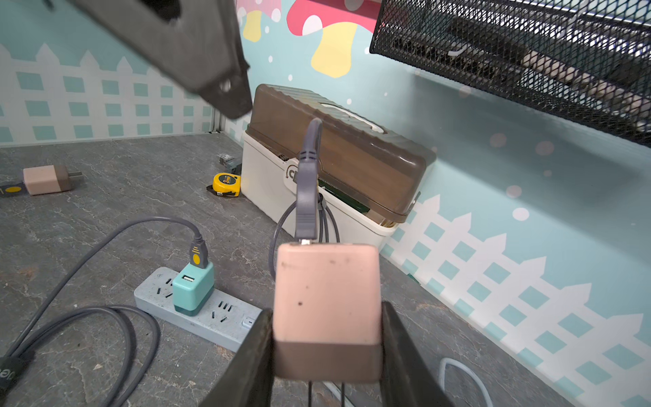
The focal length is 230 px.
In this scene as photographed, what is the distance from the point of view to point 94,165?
17.24 inches

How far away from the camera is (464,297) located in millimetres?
459

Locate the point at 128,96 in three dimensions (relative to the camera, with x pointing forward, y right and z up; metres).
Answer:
(0.569, -0.481, 0.236)

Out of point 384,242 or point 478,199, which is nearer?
point 384,242

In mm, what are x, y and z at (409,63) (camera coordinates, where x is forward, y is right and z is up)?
(275, 107, 150)

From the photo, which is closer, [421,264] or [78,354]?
[78,354]

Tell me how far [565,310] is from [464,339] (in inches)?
6.51

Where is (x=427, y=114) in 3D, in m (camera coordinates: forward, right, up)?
(0.426, 0.199, 0.145)

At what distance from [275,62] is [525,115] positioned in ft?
1.818

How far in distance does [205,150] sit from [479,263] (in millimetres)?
681

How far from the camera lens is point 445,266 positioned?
0.468m

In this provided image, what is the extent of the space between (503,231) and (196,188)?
590 mm

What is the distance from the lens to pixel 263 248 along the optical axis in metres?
0.406

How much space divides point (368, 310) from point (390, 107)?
44.9 cm

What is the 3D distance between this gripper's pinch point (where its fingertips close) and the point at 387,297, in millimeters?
353

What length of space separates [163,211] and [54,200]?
14.5cm

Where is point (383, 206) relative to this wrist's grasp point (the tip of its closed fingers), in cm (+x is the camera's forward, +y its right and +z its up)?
(21.7, 8.6, 3.9)

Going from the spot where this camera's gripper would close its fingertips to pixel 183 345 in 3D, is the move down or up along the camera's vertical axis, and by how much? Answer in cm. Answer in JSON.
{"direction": "down", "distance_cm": 10.7}

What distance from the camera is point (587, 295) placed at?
1.158ft

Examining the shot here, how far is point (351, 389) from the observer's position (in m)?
0.276

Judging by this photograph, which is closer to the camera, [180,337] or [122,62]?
[180,337]

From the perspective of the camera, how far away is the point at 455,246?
1.468 feet

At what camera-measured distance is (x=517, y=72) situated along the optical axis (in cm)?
22.5

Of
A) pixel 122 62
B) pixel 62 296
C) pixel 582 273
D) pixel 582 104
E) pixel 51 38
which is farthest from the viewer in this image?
pixel 122 62

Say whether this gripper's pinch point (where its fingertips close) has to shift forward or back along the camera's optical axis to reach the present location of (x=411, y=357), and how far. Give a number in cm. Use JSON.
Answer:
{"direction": "back", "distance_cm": 2.8}

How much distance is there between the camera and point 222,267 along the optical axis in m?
0.352

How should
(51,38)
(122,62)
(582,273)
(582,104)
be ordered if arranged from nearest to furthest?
(582,104)
(582,273)
(51,38)
(122,62)
